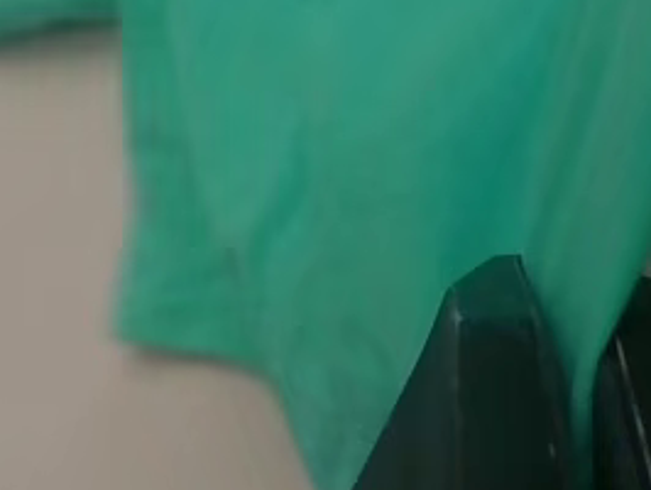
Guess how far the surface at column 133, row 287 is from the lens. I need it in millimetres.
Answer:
Roughly 208 millimetres from the viewpoint.
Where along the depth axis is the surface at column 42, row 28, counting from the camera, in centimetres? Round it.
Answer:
Roughly 25 centimetres from the viewpoint.
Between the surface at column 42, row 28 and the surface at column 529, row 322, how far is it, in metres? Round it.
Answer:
Close to 0.20 metres.
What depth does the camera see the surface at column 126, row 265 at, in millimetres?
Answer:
I'd say 212 millimetres.
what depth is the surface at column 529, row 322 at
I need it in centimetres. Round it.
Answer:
That's 7 centimetres.
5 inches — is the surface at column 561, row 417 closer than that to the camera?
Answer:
Yes
